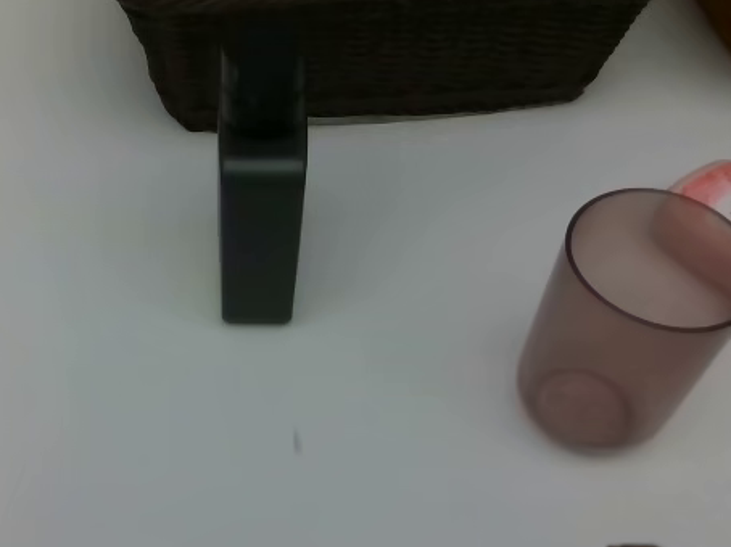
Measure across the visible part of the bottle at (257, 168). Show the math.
Real span ≈ 3.3 cm
Opposite edges: (219, 168), (306, 168)
Apparent span = 306 - 219 = 87 px
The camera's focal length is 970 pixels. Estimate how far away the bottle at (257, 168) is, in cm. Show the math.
Distance = focal length × real span / apparent span = 970 × 3.3 / 87 = 36.8 cm
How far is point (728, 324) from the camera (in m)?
0.330
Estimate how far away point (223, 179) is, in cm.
36.8
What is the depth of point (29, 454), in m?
0.406
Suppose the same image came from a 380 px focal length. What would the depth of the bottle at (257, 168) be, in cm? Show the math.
Distance = focal length × real span / apparent span = 380 × 3.3 / 87 = 14.4 cm
